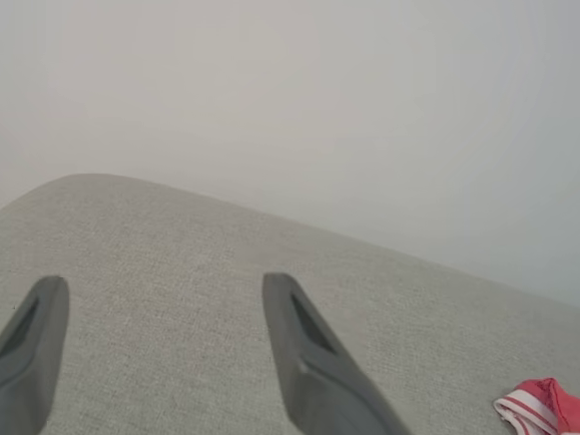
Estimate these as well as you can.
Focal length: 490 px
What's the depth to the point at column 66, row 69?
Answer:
663 millimetres
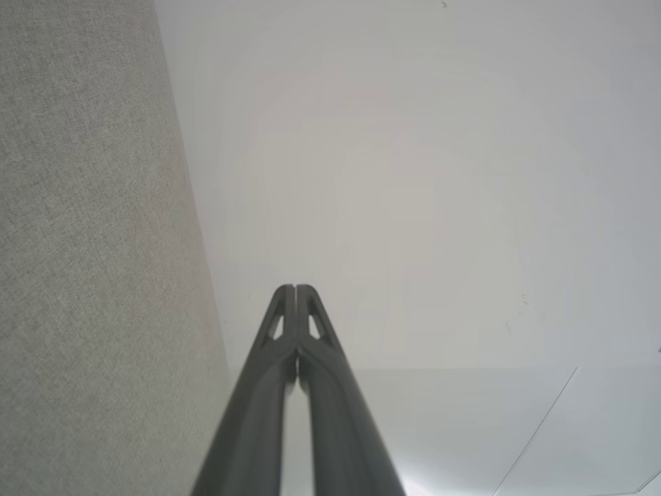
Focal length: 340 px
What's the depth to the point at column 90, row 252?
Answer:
205 millimetres
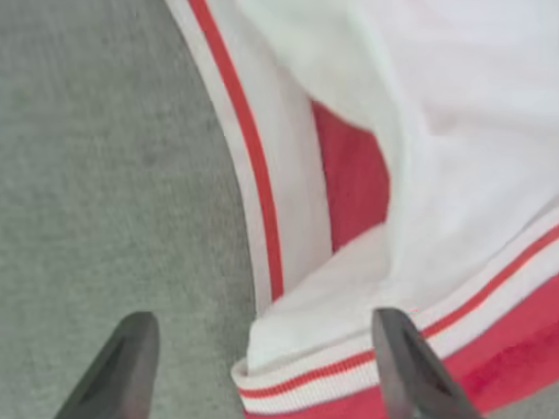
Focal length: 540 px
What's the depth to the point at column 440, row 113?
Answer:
148 millimetres
